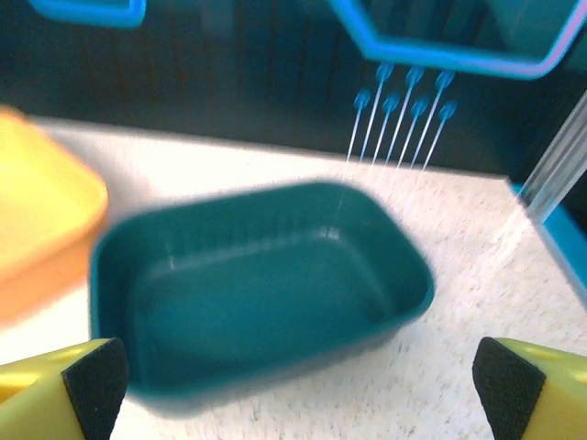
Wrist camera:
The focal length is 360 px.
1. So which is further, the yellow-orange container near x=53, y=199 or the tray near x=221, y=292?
yellow-orange container
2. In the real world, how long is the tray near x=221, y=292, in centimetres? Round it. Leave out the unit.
24
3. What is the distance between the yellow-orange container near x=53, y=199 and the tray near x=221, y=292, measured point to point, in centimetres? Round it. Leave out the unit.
22
